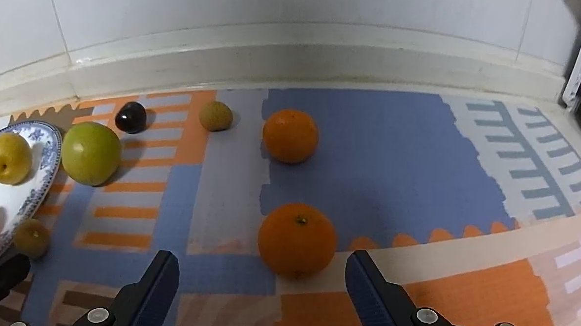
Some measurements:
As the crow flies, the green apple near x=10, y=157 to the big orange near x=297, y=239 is 24 cm.
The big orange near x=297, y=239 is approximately 4 cm in width.
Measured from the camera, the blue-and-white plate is 20 cm away.
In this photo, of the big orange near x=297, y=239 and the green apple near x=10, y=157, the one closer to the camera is the big orange.
